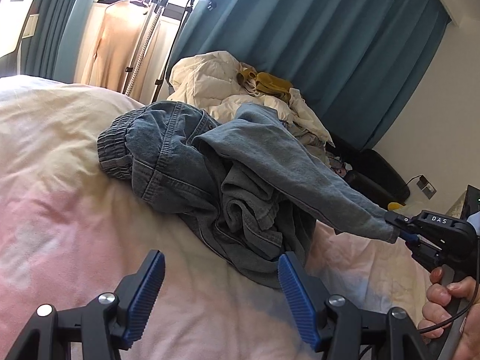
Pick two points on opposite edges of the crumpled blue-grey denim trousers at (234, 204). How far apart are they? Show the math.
Actual span ≈ 18.5 cm
Opposite edges: (205, 244), (289, 131)
Span in the image = √((289 - 205)² + (244 - 131)²) = 141 px
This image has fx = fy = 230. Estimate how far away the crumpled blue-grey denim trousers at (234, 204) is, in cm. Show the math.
Distance from the camera = focal length × actual span / span in the image = 230 × 18.5 / 141 = 30.2 cm
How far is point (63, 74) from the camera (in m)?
1.059
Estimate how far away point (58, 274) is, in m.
0.158
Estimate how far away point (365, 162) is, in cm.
157.9
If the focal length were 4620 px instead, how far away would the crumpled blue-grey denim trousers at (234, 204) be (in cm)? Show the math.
Distance from the camera = focal length × actual span / span in the image = 4620 × 18.5 / 141 = 606.2 cm
